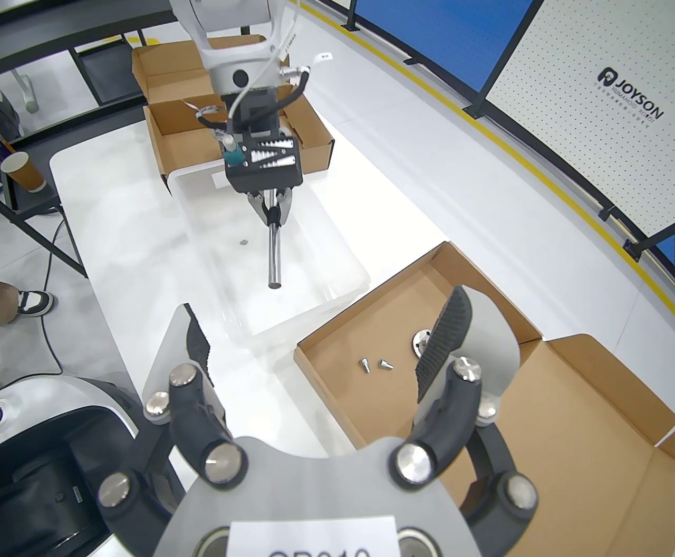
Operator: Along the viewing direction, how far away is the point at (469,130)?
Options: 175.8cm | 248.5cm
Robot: 175.8cm
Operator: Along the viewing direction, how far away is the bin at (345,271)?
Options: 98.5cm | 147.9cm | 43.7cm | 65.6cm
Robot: 43.7cm
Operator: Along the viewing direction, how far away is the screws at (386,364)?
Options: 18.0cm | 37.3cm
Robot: 37.3cm
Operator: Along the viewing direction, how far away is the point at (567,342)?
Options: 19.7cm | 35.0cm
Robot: 35.0cm
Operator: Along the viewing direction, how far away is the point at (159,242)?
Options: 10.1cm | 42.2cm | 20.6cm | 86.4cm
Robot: 42.2cm
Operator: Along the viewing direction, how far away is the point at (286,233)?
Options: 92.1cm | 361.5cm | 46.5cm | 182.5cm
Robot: 46.5cm
